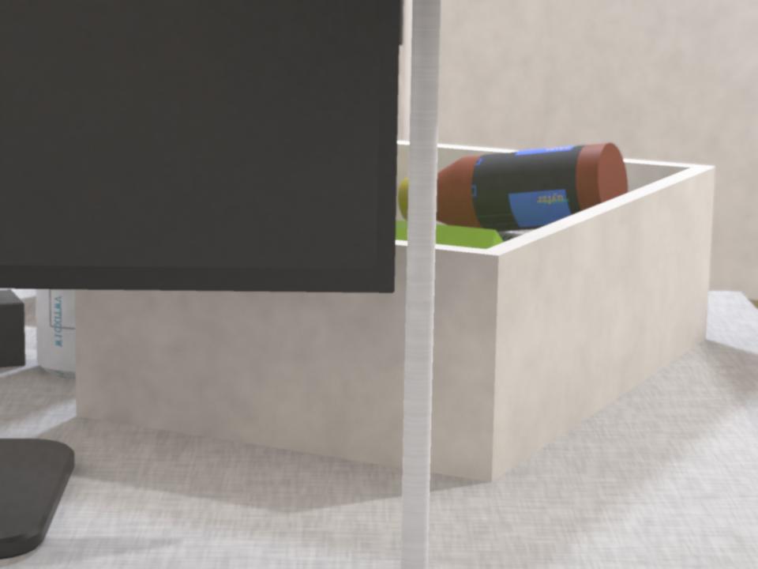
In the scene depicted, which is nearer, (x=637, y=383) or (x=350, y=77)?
(x=350, y=77)

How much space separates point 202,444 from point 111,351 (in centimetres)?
8.1

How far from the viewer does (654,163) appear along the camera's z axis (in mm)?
1340

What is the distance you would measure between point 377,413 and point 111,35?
0.26 meters

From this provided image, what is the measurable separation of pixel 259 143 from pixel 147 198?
0.197 feet

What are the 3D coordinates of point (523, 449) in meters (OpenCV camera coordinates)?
(0.078, 0.089, 1.059)

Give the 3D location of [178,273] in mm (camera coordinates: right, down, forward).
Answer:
(-97, -6, 947)

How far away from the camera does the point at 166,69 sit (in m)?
0.93

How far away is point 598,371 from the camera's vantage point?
115.7 cm

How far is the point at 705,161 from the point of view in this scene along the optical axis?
4.70 meters

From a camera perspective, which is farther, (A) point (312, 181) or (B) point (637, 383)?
(B) point (637, 383)

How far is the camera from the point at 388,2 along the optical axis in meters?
0.92

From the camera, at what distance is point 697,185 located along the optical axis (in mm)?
1300

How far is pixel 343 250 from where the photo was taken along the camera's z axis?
94.7 centimetres

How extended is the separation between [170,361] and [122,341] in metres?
0.03

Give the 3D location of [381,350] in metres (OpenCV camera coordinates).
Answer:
(0.001, 0.035, 1.037)

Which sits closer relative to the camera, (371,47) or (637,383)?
(371,47)

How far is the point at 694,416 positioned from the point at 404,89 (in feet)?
6.96

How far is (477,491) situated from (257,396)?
14.4 cm

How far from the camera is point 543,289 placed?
1.06 meters

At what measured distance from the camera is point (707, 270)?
1341 millimetres
